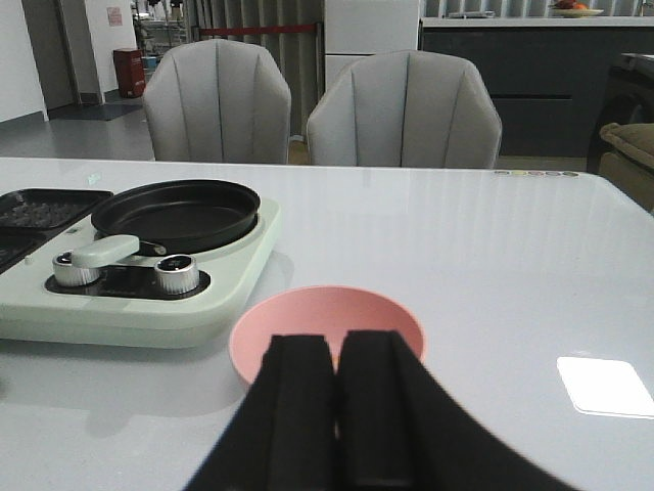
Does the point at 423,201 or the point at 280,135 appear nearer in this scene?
the point at 423,201

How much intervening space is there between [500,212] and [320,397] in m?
0.661

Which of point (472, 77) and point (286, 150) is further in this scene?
point (286, 150)

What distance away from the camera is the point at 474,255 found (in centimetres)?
57.9

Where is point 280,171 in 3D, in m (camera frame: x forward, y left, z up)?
(0.887, 0.077, 0.110)

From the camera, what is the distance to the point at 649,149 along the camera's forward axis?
53.83 inches

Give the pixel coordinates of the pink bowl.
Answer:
[297,327]

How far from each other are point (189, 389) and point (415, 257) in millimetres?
297

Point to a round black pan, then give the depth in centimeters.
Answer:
(176,214), 55.0 centimeters

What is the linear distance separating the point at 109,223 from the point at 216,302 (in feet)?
0.635

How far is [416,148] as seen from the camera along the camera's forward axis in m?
1.325

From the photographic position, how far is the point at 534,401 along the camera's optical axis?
362 mm

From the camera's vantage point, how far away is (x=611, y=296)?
495 mm

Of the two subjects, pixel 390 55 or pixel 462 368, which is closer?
pixel 462 368

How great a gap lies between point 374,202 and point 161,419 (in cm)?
46.8

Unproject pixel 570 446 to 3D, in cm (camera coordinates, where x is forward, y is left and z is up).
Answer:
(32.5, -15.8, -13.6)

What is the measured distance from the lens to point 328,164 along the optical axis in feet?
4.259

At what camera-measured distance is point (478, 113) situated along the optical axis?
1.201 meters

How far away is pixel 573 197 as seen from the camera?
748mm
